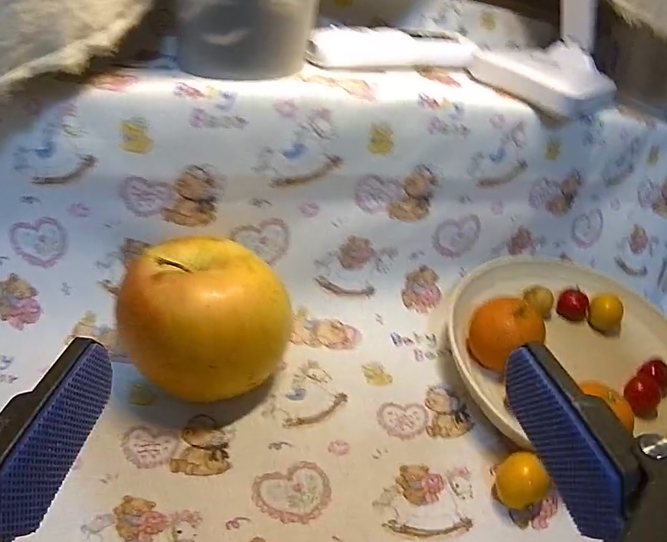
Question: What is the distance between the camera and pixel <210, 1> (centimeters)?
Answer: The camera is 20.3 centimeters from pixel <210, 1>.

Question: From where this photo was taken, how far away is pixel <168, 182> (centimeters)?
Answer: That's 23.4 centimeters.

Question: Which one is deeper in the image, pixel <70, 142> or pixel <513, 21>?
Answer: Looks like pixel <513, 21>.

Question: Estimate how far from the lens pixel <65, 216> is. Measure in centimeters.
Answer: That's 22.9 centimeters.

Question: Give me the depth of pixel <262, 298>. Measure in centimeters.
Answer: It's roughly 21.8 centimeters from the lens.

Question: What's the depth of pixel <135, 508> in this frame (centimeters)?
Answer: About 18.0 centimeters.

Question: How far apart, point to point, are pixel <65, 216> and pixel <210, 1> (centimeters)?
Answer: Looks like 14.1 centimeters.

